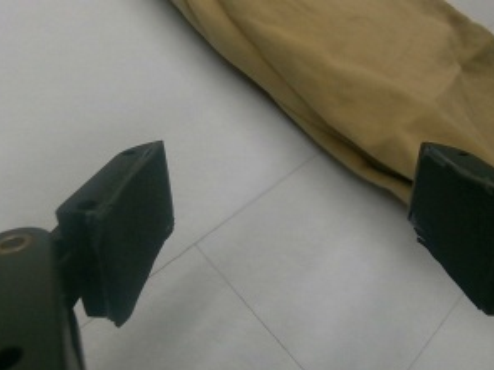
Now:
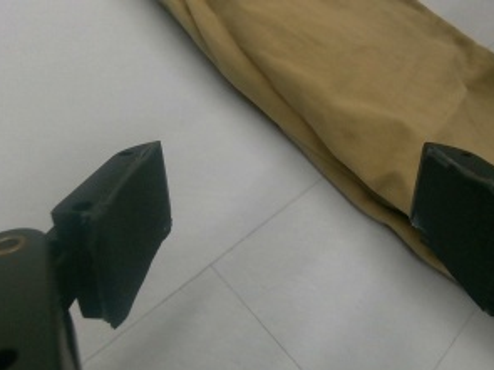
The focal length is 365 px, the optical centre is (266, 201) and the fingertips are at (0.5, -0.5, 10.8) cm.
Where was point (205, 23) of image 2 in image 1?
out of view
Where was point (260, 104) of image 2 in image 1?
[249, 73]
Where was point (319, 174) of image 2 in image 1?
[312, 146]
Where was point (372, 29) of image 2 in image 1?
[365, 2]
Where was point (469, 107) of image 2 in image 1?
[464, 84]
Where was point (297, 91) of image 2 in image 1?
[288, 56]
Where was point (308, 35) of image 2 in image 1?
[300, 3]
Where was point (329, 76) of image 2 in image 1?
[322, 40]
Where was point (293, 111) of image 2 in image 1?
[283, 80]
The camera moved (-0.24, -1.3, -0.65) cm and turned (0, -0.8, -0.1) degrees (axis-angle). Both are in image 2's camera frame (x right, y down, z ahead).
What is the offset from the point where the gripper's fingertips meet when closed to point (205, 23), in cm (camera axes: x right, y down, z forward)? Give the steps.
In image 1: out of view, so can't triangulate
Depth by eye ≈ 18.8 cm
Right of the camera = (x - centre x) * depth / focal length = (205 - 266) * 18.8 / 365 = -3.1 cm
Down from the camera = (y - centre y) * depth / focal length = (23 - 201) * 18.8 / 365 = -9.2 cm
From the fingertips = (right, down, depth) - fingertips = (-3.1, -9.2, 18.8) - (0.5, -0.5, 10.8) = (-3.6, -8.7, 8.0) cm
Between the fingers? no
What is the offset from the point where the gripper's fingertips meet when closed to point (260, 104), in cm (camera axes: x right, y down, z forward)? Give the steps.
In image 1: (249, 73)
Lens distortion: small
With the camera's turn undone = (249, 73) rotated by (0, 0.8, 0.1) degrees = (254, 73)
Shift in y = 73 - 104 = -31 px
Pixels from centre = 73 - 201 = -128 px
Depth = (focal length * move down - pixels from centre * move ahead) / shift = (365 * (-1.3) - (-128) * (-0.65)) / (-31) = (-474.5 - 83.2) / (-31) = -557.7 / (-31) = 18.0 cm
Right of the camera = (x - centre x) * depth / focal length = (260 - 266) * 18.0 / 365 = -0.3 cm
Down from the camera = (y - centre y) * depth / focal length = (104 - 201) * 18.0 / 365 = -4.8 cm
From the fingertips = (right, down, depth) - fingertips = (-0.3, -4.8, 18.0) - (0.5, -0.5, 10.8) = (-0.8, -4.3, 7.2) cm
Between the fingers? no
